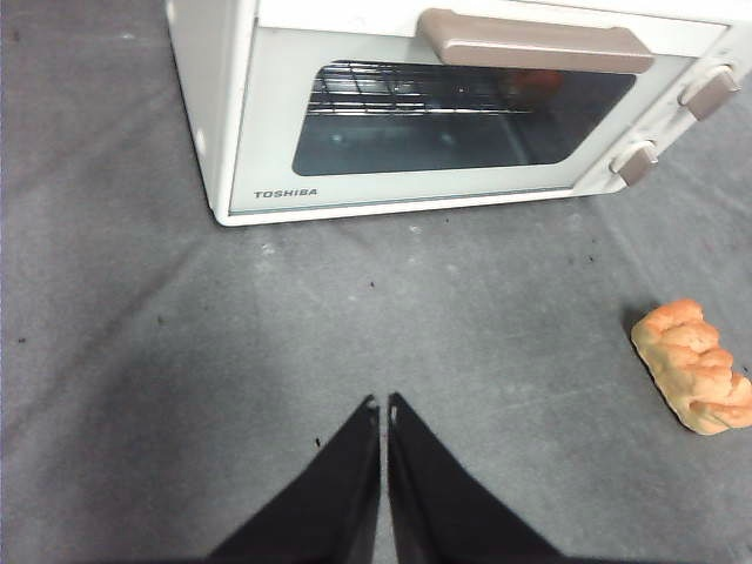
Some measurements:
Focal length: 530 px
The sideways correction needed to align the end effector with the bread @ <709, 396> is 23.4 cm right.
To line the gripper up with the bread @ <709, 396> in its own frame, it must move 14.1 cm down.
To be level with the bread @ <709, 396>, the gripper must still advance 21.8 cm.
